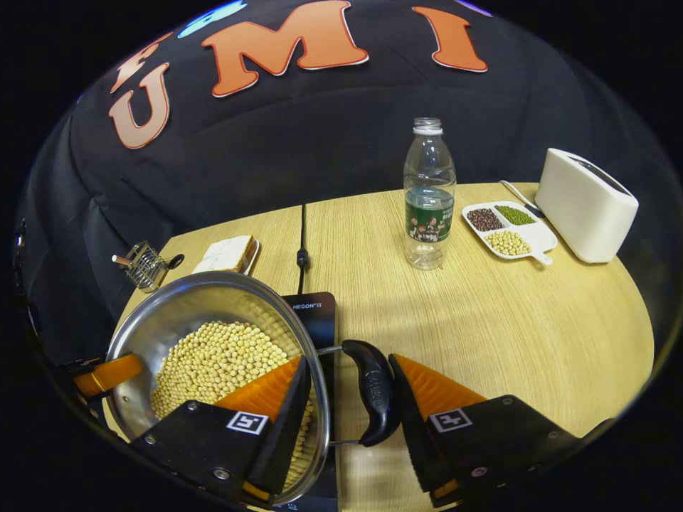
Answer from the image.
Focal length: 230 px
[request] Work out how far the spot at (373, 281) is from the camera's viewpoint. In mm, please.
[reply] approx. 318 mm
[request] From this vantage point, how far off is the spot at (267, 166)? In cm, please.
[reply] approx. 50.1 cm
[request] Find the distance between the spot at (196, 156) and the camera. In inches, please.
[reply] approx. 17.3 in
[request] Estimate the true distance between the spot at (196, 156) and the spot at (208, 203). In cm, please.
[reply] approx. 16.5 cm
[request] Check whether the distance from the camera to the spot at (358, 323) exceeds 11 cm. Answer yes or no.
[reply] yes
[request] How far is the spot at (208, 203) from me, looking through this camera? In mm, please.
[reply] approx. 554 mm
